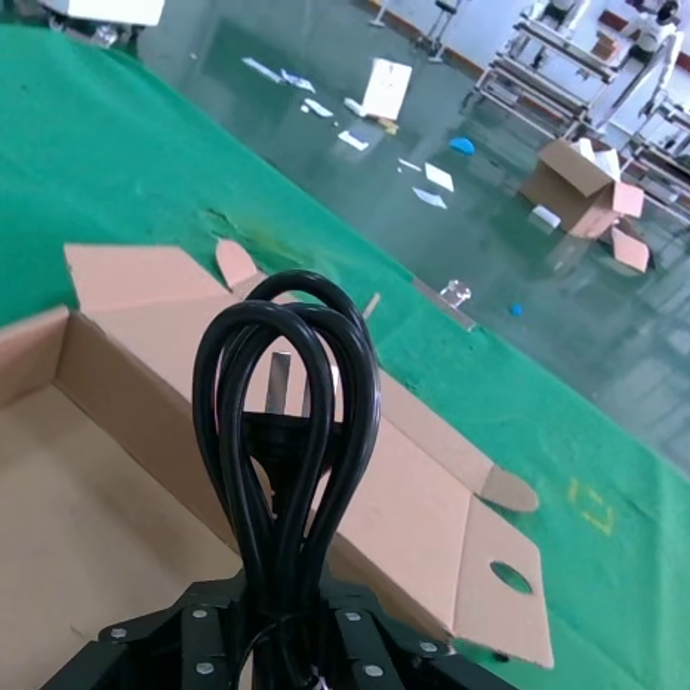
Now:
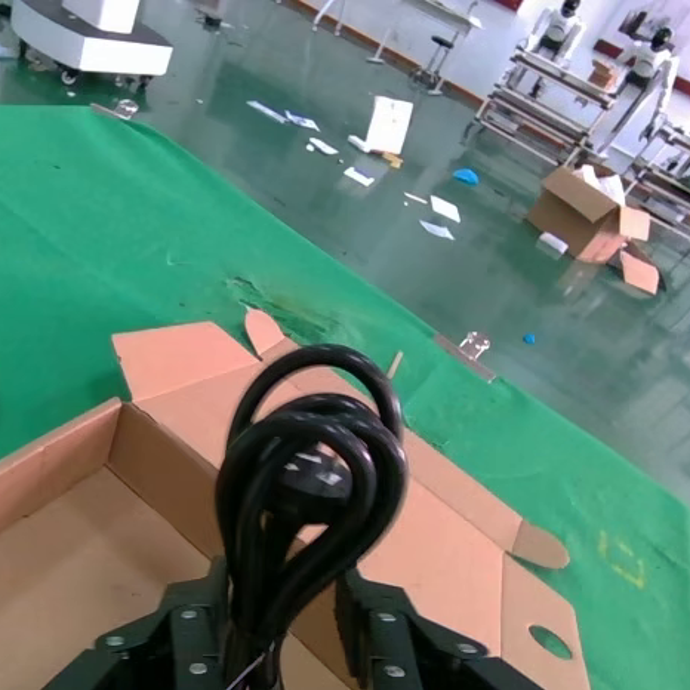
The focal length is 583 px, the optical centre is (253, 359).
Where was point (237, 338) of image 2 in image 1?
[206, 266]
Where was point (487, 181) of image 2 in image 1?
[484, 152]
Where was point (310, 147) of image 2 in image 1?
[304, 108]
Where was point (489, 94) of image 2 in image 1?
[490, 62]
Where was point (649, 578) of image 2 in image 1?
[616, 525]
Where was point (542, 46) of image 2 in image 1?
[547, 15]
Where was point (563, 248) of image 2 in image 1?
[555, 222]
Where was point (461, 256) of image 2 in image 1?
[453, 226]
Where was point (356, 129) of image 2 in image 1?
[353, 93]
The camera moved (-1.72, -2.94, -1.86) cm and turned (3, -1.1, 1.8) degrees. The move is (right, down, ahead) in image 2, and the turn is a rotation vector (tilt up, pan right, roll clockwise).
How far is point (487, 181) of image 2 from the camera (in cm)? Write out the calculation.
Match in image 1: (484, 152)
Lens distortion: small
Corrected for the turn = (484, 152) rotated by (-3, 1.1, -1.8) degrees = (487, 177)
Shift in y = 177 - 181 = -4 px, too small to triangulate
Depth by eye: about 446.6 cm
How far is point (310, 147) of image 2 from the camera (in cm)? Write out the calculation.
Match in image 1: (304, 108)
Lens distortion: small
Corrected for the turn = (304, 108) rotated by (-3, 1.1, -1.8) degrees = (307, 141)
Shift in y = 141 - 147 = -6 px, too small to triangulate
Depth by eye: about 351.3 cm
